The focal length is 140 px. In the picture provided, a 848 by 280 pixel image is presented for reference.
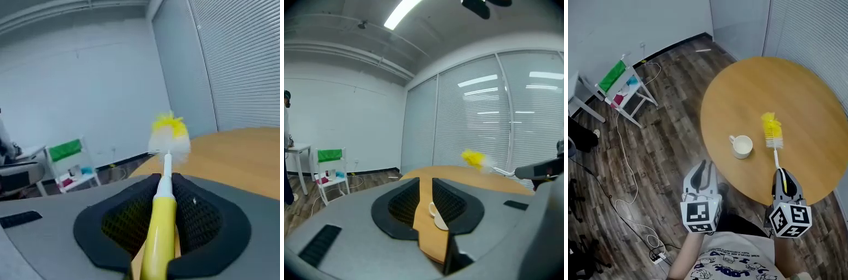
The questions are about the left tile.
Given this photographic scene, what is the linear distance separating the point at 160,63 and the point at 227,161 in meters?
2.065

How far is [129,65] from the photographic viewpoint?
2.086m

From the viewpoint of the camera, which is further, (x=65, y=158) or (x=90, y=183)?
(x=90, y=183)

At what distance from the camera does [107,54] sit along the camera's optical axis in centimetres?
201.5

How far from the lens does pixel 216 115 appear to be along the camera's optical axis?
3.763 ft

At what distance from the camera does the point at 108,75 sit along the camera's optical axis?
82.93 inches

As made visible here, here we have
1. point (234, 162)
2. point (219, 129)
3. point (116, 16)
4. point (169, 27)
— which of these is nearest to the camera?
point (234, 162)

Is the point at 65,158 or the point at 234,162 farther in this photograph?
the point at 65,158

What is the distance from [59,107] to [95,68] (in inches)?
33.75

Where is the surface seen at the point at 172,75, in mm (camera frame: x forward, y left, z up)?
(1714, -440, 887)

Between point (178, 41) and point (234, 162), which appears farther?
point (178, 41)

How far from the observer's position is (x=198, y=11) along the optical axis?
0.807 m

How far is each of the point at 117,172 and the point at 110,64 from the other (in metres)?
1.760

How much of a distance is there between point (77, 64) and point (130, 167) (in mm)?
1913

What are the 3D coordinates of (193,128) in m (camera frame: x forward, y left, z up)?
(1.654, -0.663, 0.135)

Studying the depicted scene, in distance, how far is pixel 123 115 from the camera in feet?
7.522

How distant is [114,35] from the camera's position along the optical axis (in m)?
1.941

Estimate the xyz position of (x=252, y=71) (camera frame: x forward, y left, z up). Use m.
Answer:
(0.630, -0.720, 0.415)

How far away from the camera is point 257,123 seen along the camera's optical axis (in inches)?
29.21

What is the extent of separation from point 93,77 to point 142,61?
0.852 metres

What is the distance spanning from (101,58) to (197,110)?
5.773ft

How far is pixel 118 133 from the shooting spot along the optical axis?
93.26 inches

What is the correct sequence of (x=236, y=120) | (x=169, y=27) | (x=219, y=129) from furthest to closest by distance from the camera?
(x=169, y=27) → (x=219, y=129) → (x=236, y=120)
